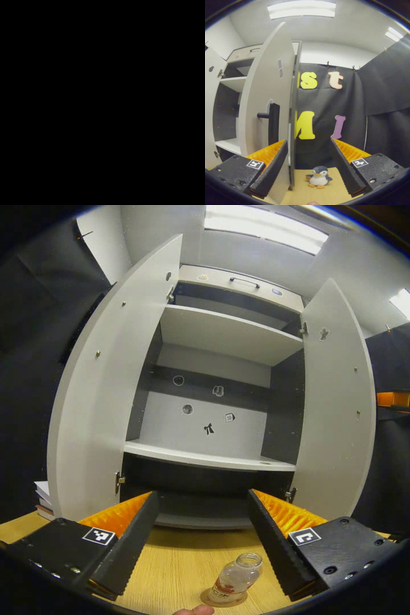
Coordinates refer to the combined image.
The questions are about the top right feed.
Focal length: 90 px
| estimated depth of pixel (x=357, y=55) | 1.299 metres |
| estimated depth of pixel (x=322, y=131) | 0.822 metres |
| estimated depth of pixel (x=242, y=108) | 0.117 metres |
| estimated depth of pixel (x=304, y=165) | 0.742 metres |
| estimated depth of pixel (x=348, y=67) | 1.131 metres |
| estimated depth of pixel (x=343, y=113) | 0.881 metres |
